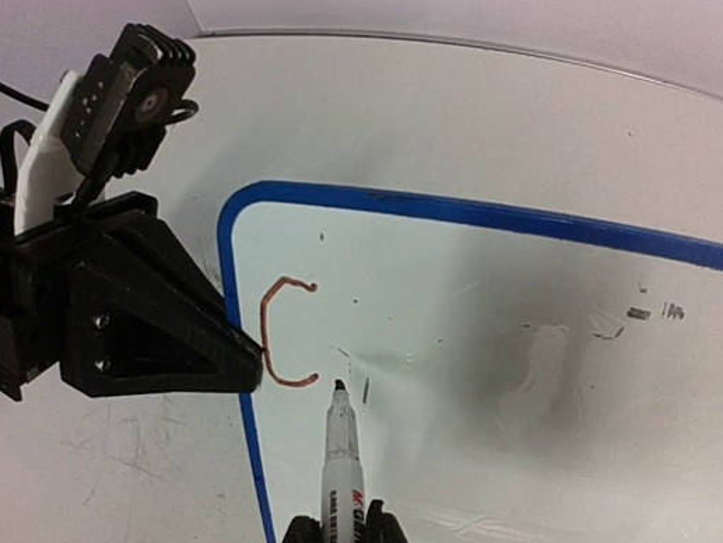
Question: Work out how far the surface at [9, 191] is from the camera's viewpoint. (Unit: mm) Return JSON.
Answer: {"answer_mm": 170}

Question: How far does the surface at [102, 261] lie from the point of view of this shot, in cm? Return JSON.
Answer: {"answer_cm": 15.4}

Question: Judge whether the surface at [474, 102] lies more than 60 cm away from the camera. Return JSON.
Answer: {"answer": false}

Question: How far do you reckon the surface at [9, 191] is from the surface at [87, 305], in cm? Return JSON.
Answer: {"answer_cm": 7.4}

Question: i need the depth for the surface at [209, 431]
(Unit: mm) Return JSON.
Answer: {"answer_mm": 309}

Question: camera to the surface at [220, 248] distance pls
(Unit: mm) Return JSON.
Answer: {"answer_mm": 156}

